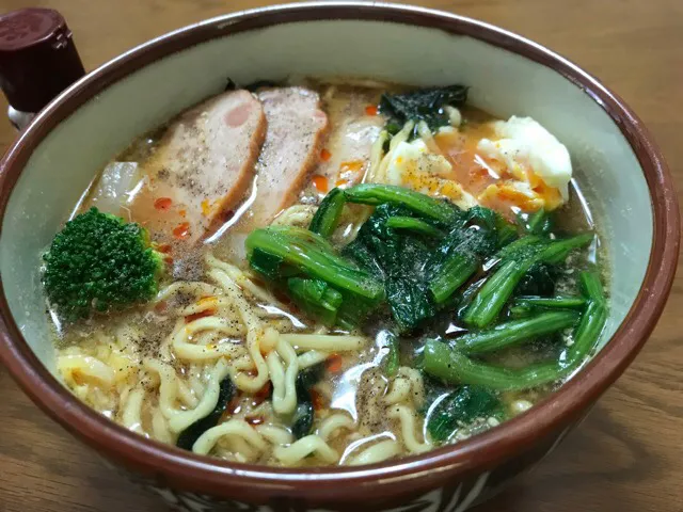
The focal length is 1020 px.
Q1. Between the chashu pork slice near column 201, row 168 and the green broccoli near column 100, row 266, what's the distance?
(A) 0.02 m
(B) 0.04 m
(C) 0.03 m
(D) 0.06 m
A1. D

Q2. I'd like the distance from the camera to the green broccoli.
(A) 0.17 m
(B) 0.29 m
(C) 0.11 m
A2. B

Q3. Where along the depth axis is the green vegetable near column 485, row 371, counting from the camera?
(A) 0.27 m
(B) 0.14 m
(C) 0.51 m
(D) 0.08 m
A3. A

